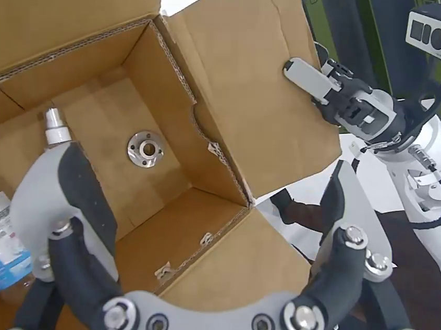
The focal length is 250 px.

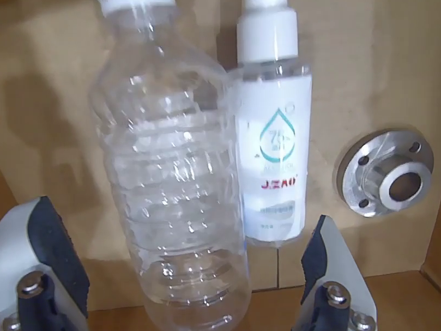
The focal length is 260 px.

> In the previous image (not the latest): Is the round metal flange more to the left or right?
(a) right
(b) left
(b) left
